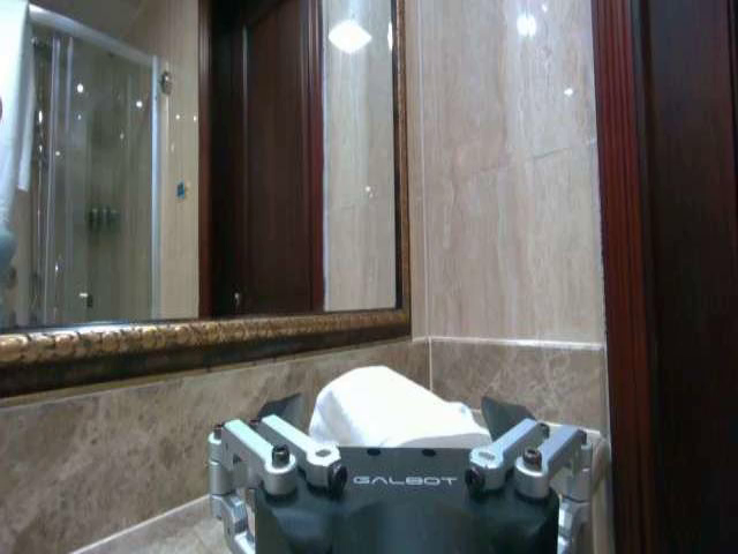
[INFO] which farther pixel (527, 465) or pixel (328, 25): Pixel (328, 25)
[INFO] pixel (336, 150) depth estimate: 115.5 cm
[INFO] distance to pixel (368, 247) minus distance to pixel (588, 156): 34.7 cm
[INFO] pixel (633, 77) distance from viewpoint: 64.3 cm
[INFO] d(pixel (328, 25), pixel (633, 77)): 88.6 cm
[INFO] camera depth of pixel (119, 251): 208.2 cm
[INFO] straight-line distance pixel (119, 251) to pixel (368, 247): 172.5 cm
